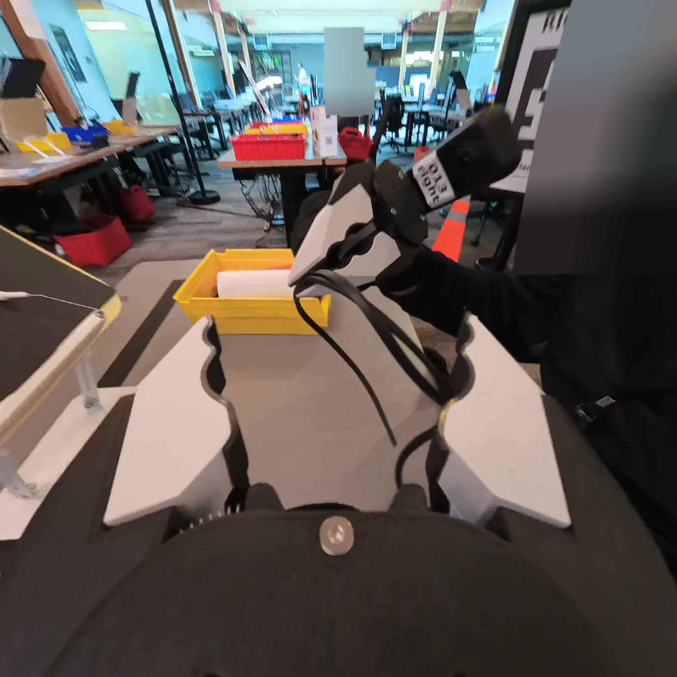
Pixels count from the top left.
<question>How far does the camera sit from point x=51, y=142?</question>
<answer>2030 millimetres.</answer>
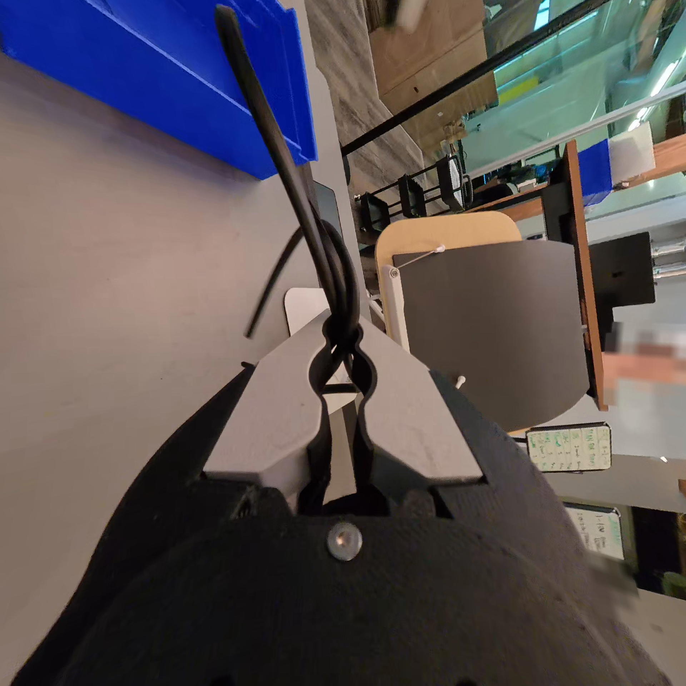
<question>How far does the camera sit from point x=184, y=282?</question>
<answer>331 millimetres.</answer>
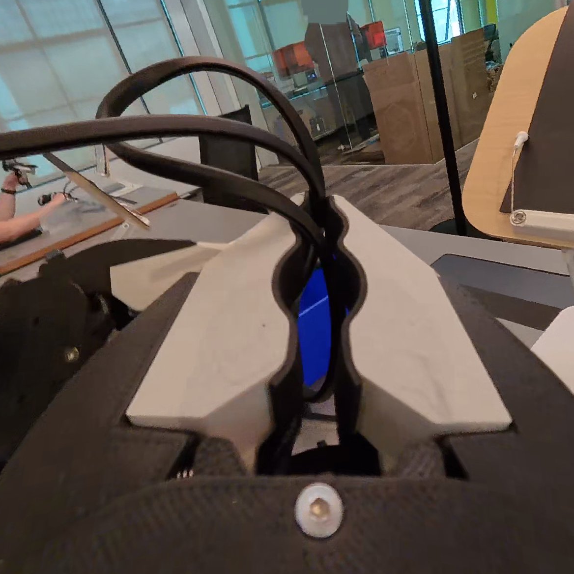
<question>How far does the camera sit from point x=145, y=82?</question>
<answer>103 millimetres.</answer>
